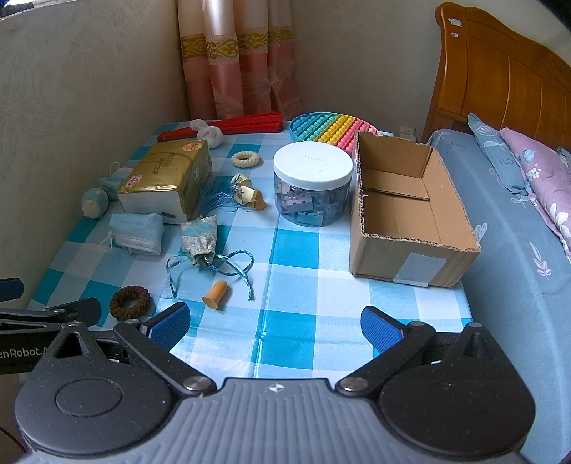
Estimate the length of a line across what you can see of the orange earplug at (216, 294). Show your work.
Real size ~ 3.1 cm
Opposite edges: (207, 306), (227, 283)
Apparent size = sqrt((227 - 207)**2 + (306 - 283)**2) = 30 px
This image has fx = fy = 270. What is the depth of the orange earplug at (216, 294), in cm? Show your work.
Distance = focal length * real size / apparent size = 270 * 3.1 / 30 = 27.9 cm
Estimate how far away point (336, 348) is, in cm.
22.7
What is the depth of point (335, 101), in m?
1.097
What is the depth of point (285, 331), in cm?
24.1
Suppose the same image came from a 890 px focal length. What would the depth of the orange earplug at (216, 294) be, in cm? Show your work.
Distance = focal length * real size / apparent size = 890 * 3.1 / 30 = 92.0 cm
